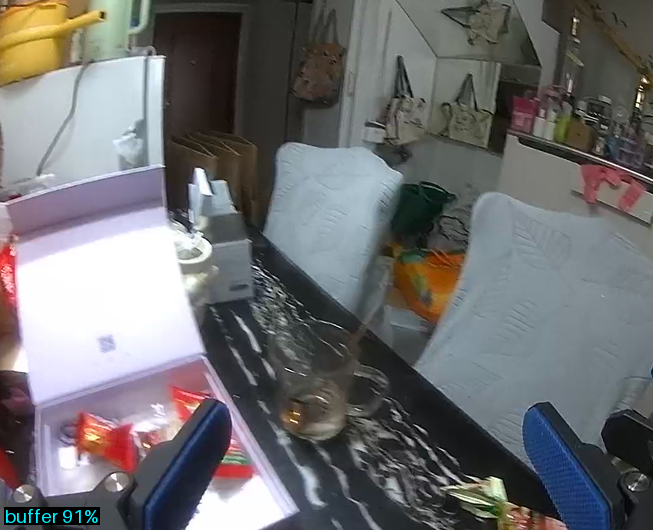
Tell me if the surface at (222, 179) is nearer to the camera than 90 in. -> Yes.
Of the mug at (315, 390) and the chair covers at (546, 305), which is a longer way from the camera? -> The chair covers.
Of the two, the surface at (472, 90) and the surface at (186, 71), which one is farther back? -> The surface at (186, 71).
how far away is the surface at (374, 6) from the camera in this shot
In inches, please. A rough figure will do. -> ~67 in.
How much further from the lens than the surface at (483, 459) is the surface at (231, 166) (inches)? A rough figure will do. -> ~31 in.
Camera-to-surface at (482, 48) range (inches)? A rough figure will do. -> ~85 in.
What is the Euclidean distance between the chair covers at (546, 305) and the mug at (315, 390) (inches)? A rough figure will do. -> ~17 in.
